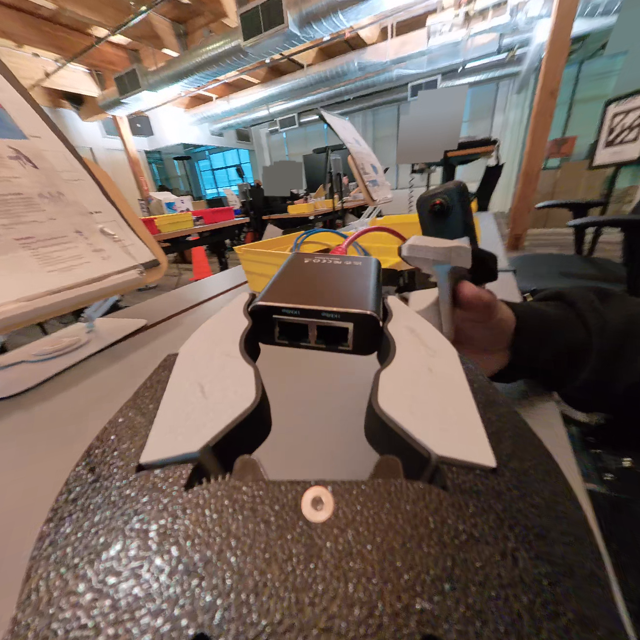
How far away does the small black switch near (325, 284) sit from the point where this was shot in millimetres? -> 115mm
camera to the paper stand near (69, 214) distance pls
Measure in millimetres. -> 401mm
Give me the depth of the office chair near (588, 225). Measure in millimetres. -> 820mm
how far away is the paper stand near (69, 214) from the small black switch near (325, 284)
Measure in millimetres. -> 493mm
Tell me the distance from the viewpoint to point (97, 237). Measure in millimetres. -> 419mm
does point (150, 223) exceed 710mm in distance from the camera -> yes
